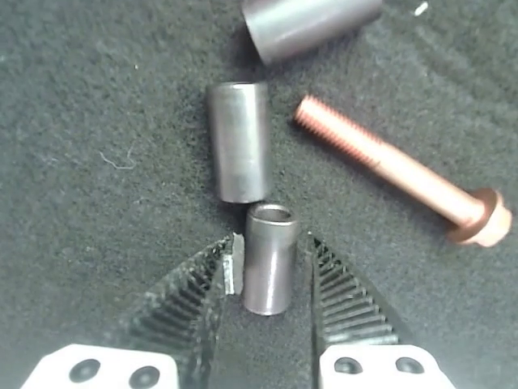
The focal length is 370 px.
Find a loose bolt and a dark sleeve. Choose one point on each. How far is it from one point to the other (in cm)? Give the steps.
Loose bolt: pixel (396, 170), depth ~ 11.9 cm
Dark sleeve: pixel (269, 268), depth ~ 11.8 cm
Offset across the image ~ 5.2 cm
Depth offset = 11.9 - 11.8 = 0.1 cm
Total distance = sqrt(offset across the image**2 + depth offset**2) = sqrt(5.2**2 + 0.1**2) = 5.2 cm
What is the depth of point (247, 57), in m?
0.12
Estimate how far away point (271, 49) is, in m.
0.10
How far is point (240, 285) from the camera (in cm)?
12.4
